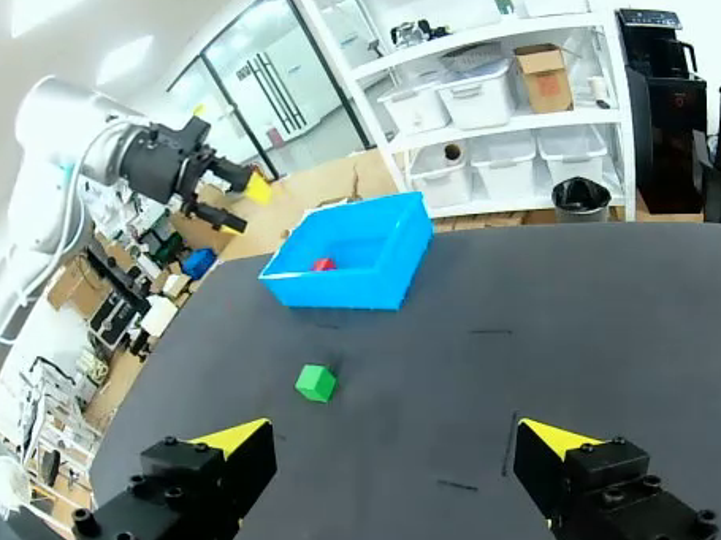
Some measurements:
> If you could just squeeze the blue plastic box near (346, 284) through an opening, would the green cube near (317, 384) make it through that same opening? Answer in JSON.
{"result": "yes"}
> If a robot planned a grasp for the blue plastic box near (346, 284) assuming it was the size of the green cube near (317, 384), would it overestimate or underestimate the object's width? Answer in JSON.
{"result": "underestimate"}
